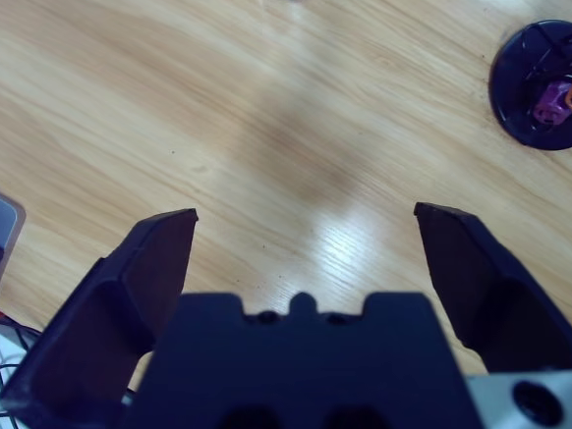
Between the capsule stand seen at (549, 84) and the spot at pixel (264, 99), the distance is 228 mm.
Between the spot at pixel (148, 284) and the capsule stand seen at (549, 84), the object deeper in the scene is the capsule stand seen at (549, 84).
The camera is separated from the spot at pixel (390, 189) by 261 mm.
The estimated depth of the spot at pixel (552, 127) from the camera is 238 mm.
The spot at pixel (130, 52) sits 271 mm from the camera.
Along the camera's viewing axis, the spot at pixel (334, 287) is 271 mm out.
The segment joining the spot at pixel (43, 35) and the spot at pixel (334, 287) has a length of 355 mm.
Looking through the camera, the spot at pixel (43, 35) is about 276 mm away.
